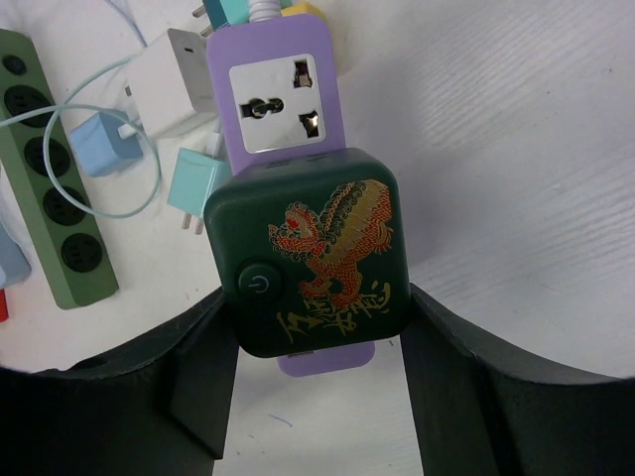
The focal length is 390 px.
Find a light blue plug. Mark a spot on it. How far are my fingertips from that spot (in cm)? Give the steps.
Where the fingertips would meet: pixel (321, 291), depth ≈ 14.9 cm
Light blue plug: pixel (102, 153), depth ≈ 30.4 cm
Forward = object depth - fingertip depth = 30.4 - 14.9 = 15.5 cm
Right of the fingertips ≈ -17.4 cm
Down from the fingertips ≈ -8.9 cm
Distance = sqrt(forward^2 + right^2 + down^2) = sqrt(15.5^2 + (-17.4)^2 + (-8.9)^2) = 24.9 cm
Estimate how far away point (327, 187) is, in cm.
10.7
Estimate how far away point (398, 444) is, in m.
0.29
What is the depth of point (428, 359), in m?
0.11
